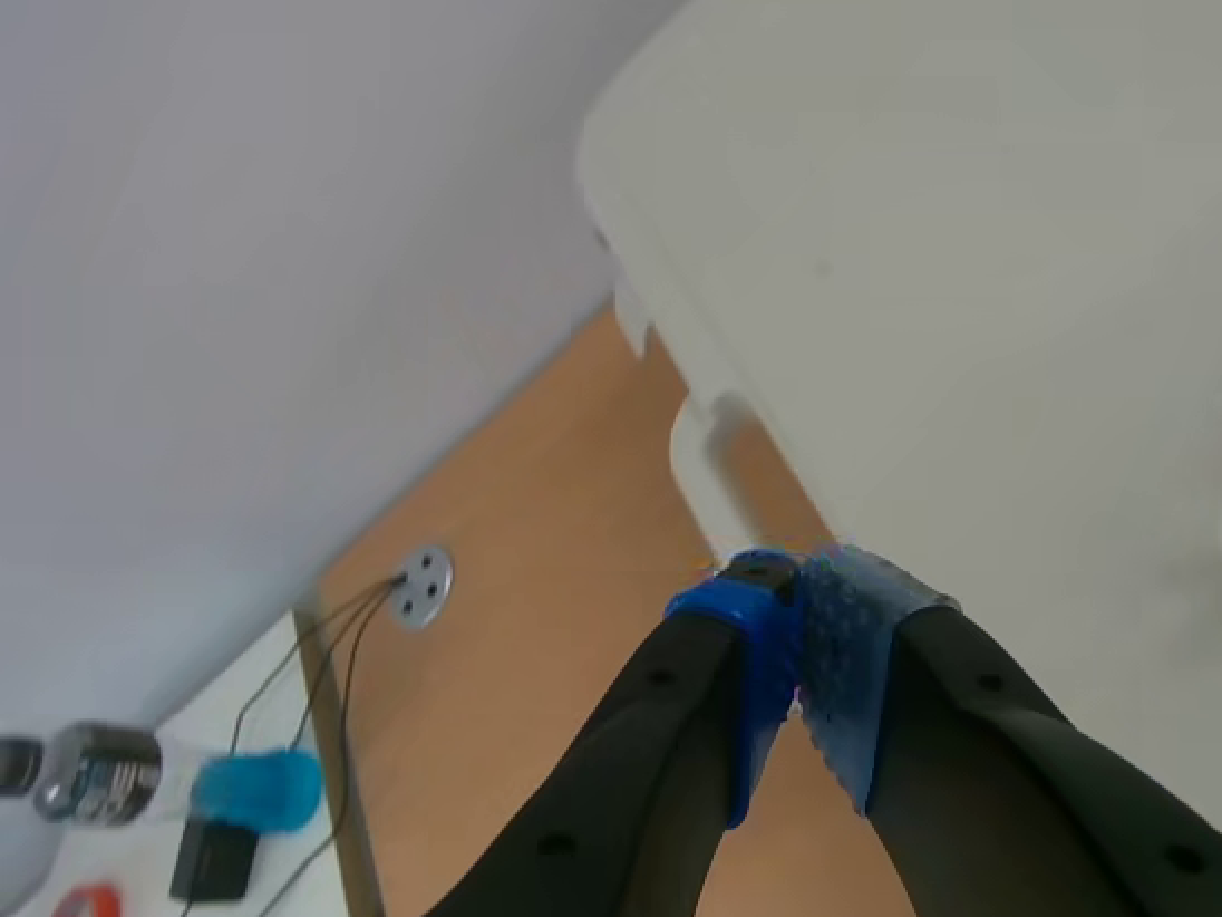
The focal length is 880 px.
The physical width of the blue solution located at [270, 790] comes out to 6.0 cm.
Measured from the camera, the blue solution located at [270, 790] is 70.3 cm away.
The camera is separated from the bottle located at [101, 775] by 58.5 cm.
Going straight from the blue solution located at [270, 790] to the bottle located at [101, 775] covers 13.7 cm.
